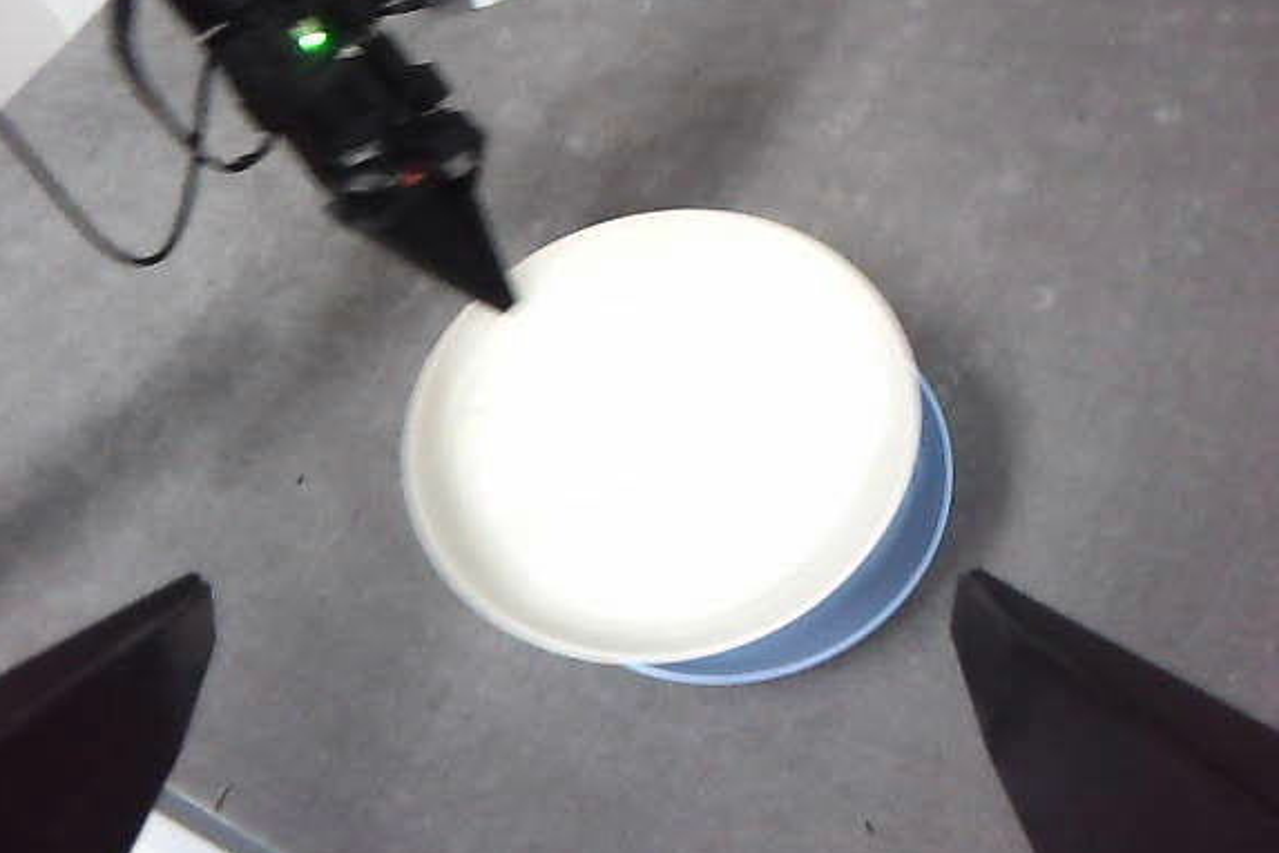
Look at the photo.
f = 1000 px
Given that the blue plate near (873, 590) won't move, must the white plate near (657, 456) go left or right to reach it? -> right
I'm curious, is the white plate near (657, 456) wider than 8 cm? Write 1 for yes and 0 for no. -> 1
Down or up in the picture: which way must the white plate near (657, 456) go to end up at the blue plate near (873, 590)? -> down
